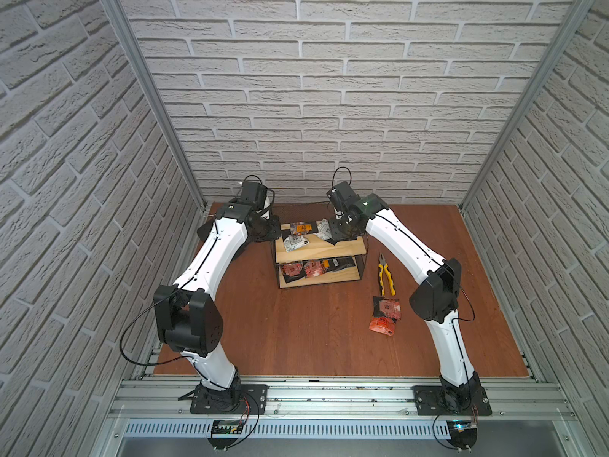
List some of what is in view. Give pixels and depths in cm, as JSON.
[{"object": "black tea bag lower shelf", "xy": [335, 264], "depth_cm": 101.0}, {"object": "aluminium mounting rail", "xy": [530, 401], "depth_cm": 77.3}, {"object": "red tea bag lower shelf", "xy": [289, 269], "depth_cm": 99.4}]
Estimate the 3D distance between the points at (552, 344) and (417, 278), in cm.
57.6
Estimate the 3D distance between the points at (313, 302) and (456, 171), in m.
0.782
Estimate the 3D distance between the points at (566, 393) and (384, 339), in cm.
50.4
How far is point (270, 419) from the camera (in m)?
0.731
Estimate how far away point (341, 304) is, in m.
0.938
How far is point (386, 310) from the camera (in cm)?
91.7
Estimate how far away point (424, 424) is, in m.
0.724
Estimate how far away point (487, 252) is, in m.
1.120
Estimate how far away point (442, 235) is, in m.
1.127
